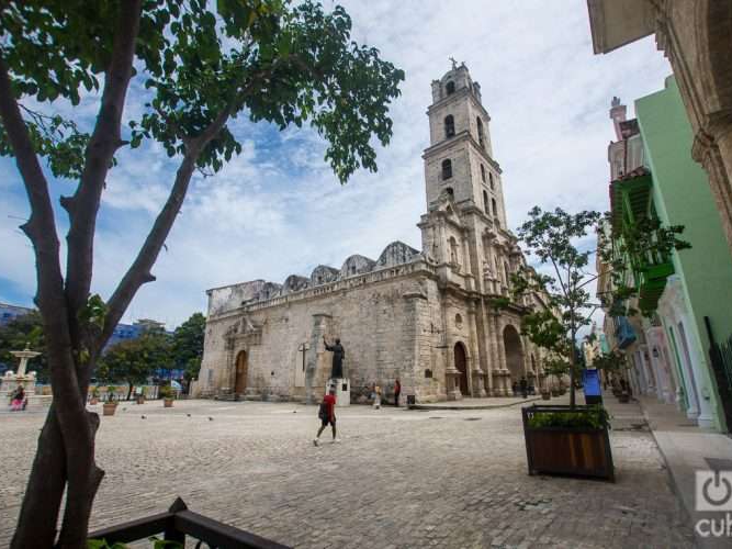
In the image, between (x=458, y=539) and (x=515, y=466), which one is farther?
(x=515, y=466)

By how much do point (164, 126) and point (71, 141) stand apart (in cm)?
91

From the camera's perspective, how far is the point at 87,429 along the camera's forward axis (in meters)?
1.75

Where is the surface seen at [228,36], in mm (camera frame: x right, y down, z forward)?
(-1026, -1780, 2728)

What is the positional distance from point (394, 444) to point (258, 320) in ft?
69.9

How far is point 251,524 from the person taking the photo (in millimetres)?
3546

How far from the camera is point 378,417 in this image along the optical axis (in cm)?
1300

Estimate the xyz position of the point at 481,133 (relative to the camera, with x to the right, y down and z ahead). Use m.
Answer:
(9.18, -11.23, 28.96)

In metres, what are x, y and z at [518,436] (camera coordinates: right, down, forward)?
(3.37, 3.58, 8.04)

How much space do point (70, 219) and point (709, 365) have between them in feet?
33.4

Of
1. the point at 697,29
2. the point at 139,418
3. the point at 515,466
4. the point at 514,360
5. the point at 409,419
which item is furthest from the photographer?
the point at 514,360

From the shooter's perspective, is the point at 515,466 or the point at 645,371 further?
the point at 645,371

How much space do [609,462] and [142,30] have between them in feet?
21.9

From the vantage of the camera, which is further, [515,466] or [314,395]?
[314,395]

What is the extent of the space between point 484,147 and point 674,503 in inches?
1126

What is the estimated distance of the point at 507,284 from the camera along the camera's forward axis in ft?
85.7

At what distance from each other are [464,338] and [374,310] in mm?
5764

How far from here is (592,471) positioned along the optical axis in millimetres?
4722

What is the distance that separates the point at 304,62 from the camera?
12.3 feet

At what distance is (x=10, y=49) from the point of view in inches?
106

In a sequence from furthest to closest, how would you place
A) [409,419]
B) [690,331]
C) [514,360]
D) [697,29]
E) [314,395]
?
[514,360], [314,395], [409,419], [690,331], [697,29]

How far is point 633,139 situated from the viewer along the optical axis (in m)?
11.3

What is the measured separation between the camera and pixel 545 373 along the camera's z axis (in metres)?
6.87
